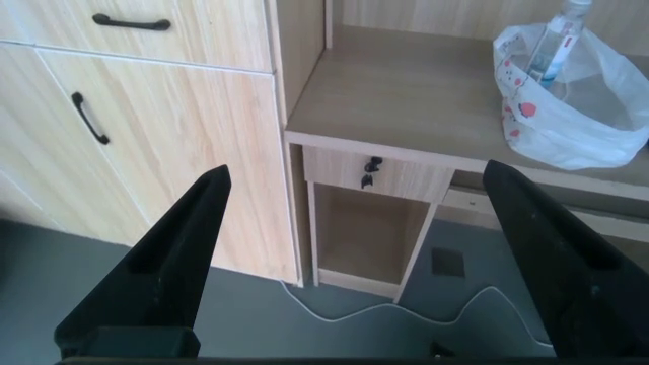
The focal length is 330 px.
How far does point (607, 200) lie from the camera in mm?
613

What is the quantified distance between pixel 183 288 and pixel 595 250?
0.360 ft

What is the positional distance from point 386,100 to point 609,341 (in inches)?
25.16

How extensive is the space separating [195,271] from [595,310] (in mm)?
104

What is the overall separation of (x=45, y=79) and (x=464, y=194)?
0.836 metres

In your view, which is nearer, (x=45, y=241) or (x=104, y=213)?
(x=104, y=213)

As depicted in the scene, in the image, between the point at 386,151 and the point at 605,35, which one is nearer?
the point at 386,151

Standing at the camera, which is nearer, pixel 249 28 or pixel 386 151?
pixel 249 28

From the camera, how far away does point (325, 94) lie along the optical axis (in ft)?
2.246

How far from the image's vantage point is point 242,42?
0.501m

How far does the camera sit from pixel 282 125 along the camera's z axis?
0.615 meters

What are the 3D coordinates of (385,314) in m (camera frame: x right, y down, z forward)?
(0.193, 0.398, 1.062)

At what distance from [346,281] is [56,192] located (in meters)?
0.887

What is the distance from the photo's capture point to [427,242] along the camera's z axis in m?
1.208

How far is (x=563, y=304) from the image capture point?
0.288 ft

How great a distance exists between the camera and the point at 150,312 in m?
0.075

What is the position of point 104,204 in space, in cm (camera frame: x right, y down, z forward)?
(-61.8, 4.1, 93.4)

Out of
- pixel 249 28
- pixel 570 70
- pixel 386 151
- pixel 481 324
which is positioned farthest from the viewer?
pixel 481 324

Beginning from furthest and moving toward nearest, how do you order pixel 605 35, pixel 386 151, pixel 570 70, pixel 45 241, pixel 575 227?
pixel 45 241 → pixel 605 35 → pixel 570 70 → pixel 386 151 → pixel 575 227

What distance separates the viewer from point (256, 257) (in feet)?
3.200

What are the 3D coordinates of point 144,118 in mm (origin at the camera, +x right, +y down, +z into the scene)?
(-354, -140, 653)

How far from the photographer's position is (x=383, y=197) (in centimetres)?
119.4

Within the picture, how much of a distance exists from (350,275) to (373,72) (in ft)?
1.957
